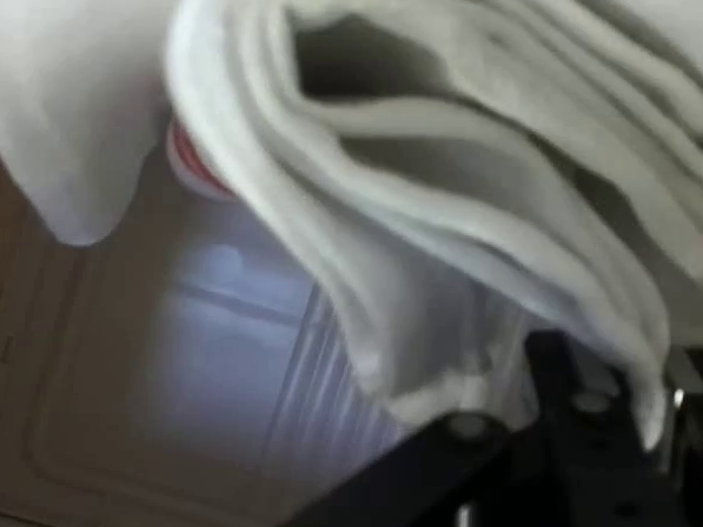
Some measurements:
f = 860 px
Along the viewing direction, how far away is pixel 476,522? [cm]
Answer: roughly 11.9 centimeters
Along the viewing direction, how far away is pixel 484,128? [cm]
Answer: roughly 11.7 centimeters
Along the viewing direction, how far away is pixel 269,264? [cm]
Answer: roughly 34.0 centimeters
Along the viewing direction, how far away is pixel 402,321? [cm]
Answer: roughly 13.4 centimeters
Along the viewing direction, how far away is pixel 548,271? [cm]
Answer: roughly 12.3 centimeters
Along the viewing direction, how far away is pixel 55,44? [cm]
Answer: roughly 11.7 centimeters
